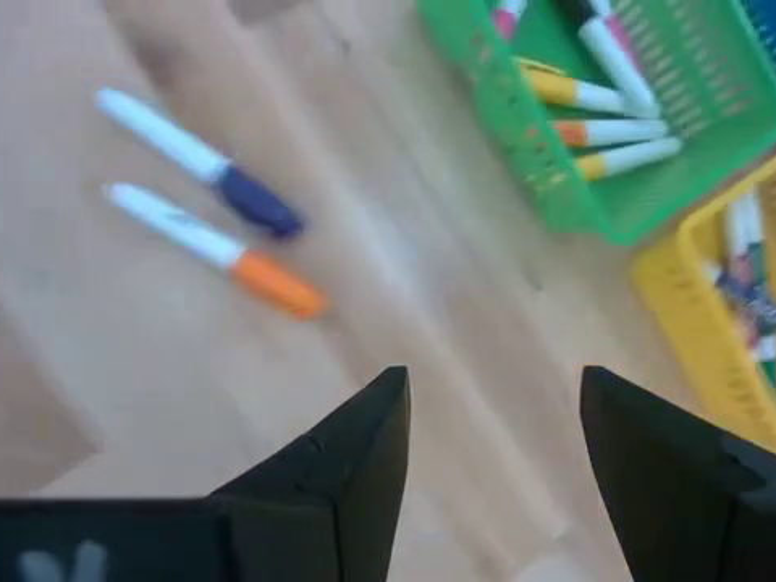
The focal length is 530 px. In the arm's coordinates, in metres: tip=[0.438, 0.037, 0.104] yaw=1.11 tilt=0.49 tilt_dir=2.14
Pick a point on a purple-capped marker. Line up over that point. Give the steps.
Purple-capped marker: at (201, 159)
Going straight down, the gripper lands at: (394, 352)
Gap right in the image ≈ -0.076 m
Gap up in the image ≈ 0.075 m
Image right, in the arm's axes = (cos(yaw), sin(yaw)) = (cos(1.11), sin(1.11)) = (0.445, 0.896)
Image up, in the arm's axes = (-sin(yaw), cos(yaw)) = (-0.896, 0.445)
Move = gap right × image right + gap up × image up = -0.076 × (0.445, 0.896) + 0.075 × (-0.896, 0.445) = (-0.101, -0.035) m
Goal = tip + move = (0.438, 0.037) + (-0.101, -0.035) = (0.337, 0.002) m
Length of the move = √((-0.101)² + (-0.035)²) = 0.107 m
Already lined up (within 0.02 m)? 0.107 ≥ 0.02, so no
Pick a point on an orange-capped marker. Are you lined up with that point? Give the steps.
Orange-capped marker: at (217, 248)
Going straight down, the gripper lands at: (394, 352)
Gap right in the image ≈ -0.070 m
Gap up in the image ≈ 0.041 m
Image right, in the arm's axes = (cos(yaw), sin(yaw)) = (cos(1.11), sin(1.11)) = (0.445, 0.896)
Image up, in the arm's axes = (-sin(yaw), cos(yaw)) = (-0.896, 0.445)
Move = gap right × image right + gap up × image up = -0.070 × (0.445, 0.896) + 0.041 × (-0.896, 0.445) = (-0.068, -0.044) m
Goal = tip + move = (0.438, 0.037) + (-0.068, -0.044) = (0.370, -0.007) m
Length of the move = √((-0.068)² + (-0.044)²) = 0.081 m
Lined up (within 0.02 m)? 0.081 ≥ 0.02, so no
